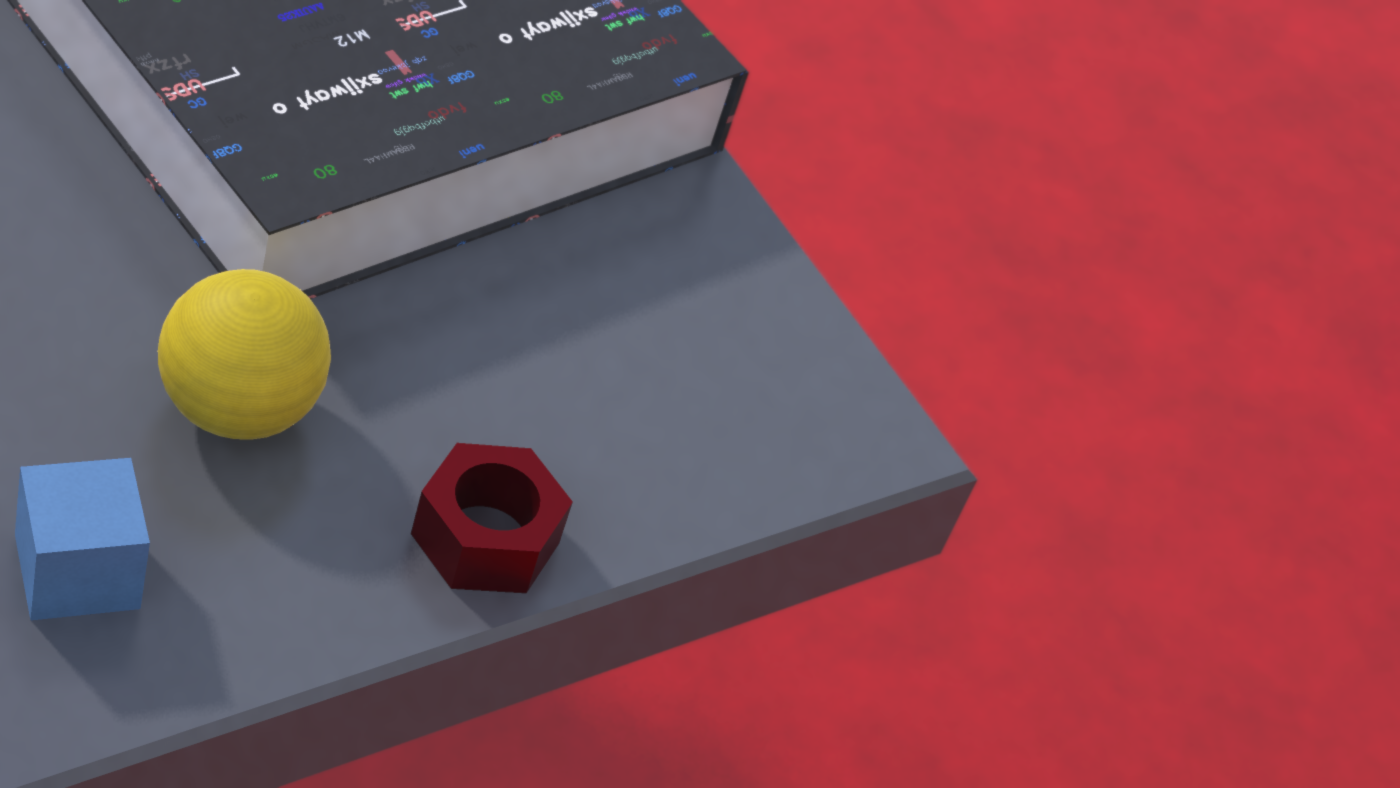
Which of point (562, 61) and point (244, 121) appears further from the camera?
point (562, 61)

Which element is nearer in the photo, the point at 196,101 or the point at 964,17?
the point at 196,101

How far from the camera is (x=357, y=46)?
0.560m

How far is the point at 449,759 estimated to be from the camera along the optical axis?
1.280 meters

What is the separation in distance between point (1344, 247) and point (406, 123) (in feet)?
4.134

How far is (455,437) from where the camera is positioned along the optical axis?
528 millimetres

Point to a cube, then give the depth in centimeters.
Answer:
[81,538], 46.5 centimeters

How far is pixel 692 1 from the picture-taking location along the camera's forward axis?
1717 mm

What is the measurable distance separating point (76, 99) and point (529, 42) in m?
0.099

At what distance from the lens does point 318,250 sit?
1.760 feet

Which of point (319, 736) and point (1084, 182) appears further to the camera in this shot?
point (1084, 182)

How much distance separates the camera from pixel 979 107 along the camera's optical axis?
1716 millimetres

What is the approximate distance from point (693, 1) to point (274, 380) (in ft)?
4.108

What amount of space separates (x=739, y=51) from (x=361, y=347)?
1.179 metres

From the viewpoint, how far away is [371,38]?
56.3 centimetres

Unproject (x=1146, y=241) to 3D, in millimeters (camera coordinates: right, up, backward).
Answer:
(285, 97, -1666)

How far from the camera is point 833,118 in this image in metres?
1.672

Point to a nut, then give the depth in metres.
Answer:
(504,491), 0.514 metres

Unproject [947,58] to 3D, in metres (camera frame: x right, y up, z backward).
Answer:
(0.165, 0.224, -1.742)
